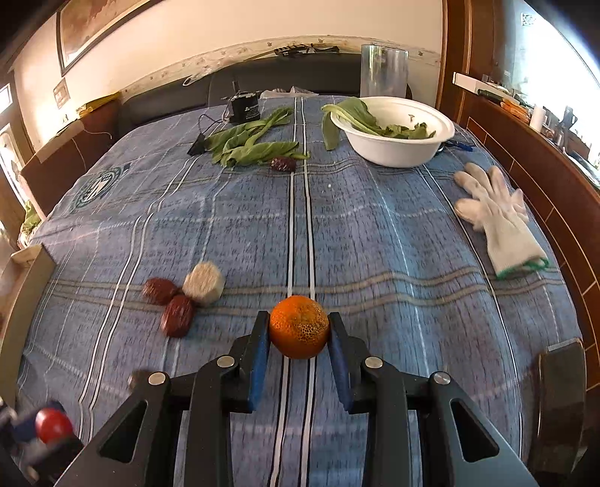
In camera coordinates, the spot at pixel (x=269, y=111) has a depth of 37.0 centimeters.
The distance between the lens and the spot at pixel (x=382, y=118) is 25.5 centimeters.
The distance from the camera to the spot at pixel (x=320, y=155) is 25.4 centimeters.
The spot at pixel (x=403, y=92) is at a depth of 27.3 centimeters.
In camera coordinates, the spot at pixel (x=316, y=367) has a depth of 11.6 centimeters.
Along the camera's viewing axis, the spot at pixel (x=276, y=244) is 17.2 centimeters out.
Seen from the camera, the spot at pixel (x=219, y=286) lies at a depth of 14.2 centimeters.
